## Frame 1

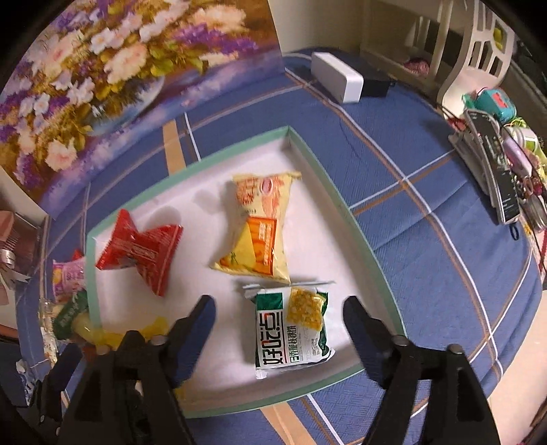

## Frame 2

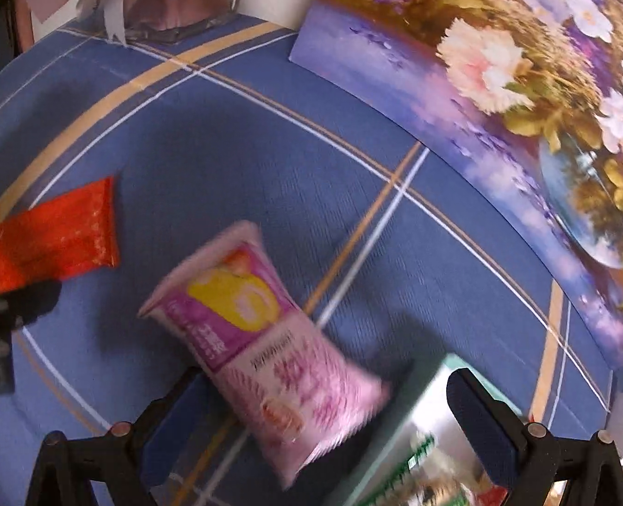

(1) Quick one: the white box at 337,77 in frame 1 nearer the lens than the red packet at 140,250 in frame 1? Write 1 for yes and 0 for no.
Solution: 0
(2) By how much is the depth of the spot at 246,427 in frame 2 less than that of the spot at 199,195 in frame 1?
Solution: 102 mm
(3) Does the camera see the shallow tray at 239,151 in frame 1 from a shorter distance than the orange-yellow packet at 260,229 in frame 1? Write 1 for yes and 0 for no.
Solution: 0
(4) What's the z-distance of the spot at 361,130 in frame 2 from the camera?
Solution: 215 mm
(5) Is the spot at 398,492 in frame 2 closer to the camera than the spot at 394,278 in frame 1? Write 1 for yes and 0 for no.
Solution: 1
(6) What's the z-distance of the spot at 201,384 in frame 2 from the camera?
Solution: 95 mm
